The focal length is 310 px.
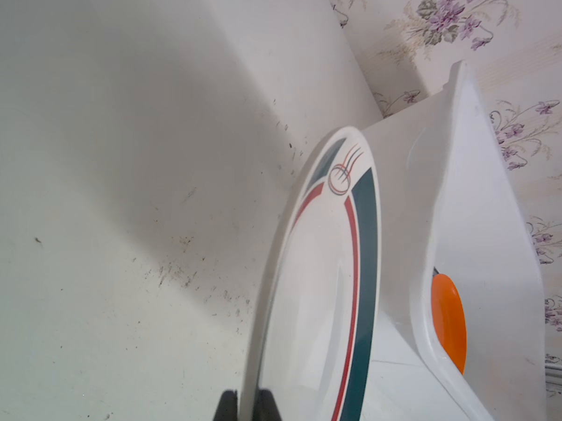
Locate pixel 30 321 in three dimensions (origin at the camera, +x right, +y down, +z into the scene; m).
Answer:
(-0.148, 0.061, 0.167)

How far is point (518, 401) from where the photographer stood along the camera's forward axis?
425 mm

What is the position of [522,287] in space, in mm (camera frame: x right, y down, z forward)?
(387, 120, 547)

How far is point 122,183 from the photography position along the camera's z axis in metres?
0.22

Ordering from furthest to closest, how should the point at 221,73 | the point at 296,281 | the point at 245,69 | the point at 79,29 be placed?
the point at 245,69, the point at 221,73, the point at 79,29, the point at 296,281

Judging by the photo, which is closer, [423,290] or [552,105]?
[423,290]

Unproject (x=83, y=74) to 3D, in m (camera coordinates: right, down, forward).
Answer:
(-0.140, -0.089, 0.213)

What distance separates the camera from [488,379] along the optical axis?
460 mm

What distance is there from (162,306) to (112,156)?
11.0 centimetres

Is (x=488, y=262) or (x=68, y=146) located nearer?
(x=68, y=146)

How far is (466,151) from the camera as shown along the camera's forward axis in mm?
435

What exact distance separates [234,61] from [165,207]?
16.7 cm

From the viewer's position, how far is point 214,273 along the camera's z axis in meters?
0.27

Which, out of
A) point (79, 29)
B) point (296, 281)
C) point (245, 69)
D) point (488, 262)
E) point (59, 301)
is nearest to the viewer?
point (296, 281)

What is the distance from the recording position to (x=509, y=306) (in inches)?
21.02

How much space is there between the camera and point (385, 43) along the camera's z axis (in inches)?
20.18

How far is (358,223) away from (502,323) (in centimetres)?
48.0

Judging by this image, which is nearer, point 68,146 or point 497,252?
point 68,146

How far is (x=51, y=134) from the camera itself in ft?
0.63

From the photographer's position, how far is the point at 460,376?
24.2cm

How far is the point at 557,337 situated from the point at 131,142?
1.00m

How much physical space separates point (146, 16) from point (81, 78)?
0.08 metres

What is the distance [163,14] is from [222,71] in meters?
0.07
